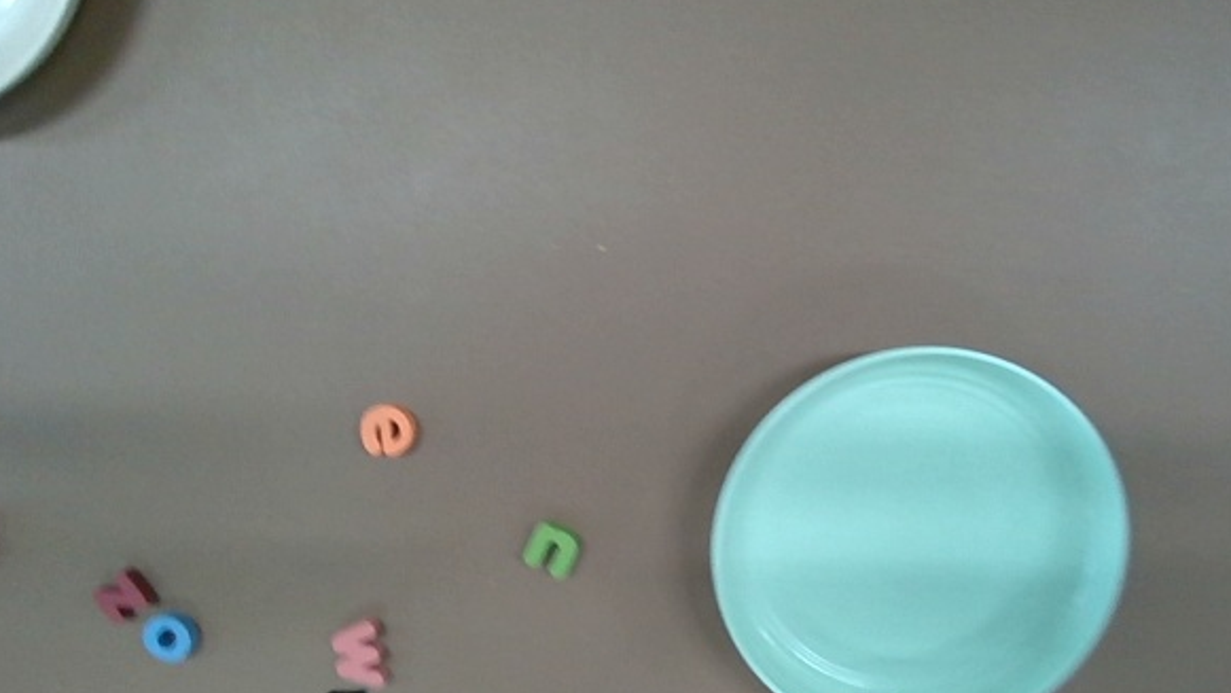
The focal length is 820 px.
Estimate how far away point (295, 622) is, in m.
0.430
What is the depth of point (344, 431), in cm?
41.1
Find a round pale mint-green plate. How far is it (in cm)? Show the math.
Location: (918, 545)
Endpoints: (715, 516), (1124, 568)
Span in pixels = sqrt((1124 - 715)^2 + (568 - 516)^2) = 412 px
Physical span: about 19.8 cm
Depth = focal length * physical span / span in pixels = 820 * 19.8 / 412 = 39.4 cm
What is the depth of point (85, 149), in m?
0.390
